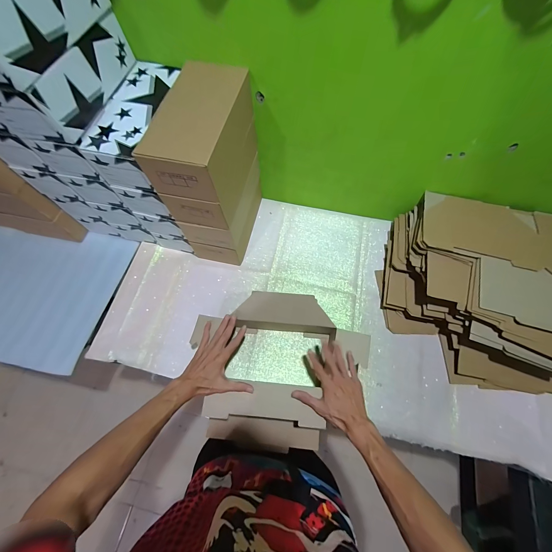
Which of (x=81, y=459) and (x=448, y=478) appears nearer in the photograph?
(x=81, y=459)

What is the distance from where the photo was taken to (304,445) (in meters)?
0.609

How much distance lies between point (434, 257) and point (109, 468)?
743mm

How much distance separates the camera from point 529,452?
22.98 inches

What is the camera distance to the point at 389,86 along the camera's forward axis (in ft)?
1.638

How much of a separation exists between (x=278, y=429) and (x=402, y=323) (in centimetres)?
43.3

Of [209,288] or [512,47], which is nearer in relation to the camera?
[512,47]

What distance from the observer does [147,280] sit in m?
0.783

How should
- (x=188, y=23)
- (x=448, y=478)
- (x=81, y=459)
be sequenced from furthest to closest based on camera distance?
(x=448, y=478), (x=188, y=23), (x=81, y=459)

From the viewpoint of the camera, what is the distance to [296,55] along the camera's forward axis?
0.486 meters

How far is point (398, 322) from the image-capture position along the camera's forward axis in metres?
0.718

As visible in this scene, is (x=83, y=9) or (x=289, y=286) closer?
(x=83, y=9)

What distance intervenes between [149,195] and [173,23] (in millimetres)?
329

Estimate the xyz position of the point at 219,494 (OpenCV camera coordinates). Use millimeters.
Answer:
(-83, 323, 379)

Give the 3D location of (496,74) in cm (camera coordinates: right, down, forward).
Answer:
(38.0, -34.8, 44.3)

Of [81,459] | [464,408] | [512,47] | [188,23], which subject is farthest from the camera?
[464,408]

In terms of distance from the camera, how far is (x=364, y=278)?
2.557ft

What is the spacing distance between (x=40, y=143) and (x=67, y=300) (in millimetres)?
461

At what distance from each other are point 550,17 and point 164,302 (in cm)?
94.9

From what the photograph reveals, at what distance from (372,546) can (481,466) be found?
2.047ft

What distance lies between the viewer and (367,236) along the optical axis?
33.08 inches

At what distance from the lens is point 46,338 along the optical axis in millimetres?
719

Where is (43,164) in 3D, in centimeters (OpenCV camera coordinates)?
(-50.5, -24.3, 55.6)
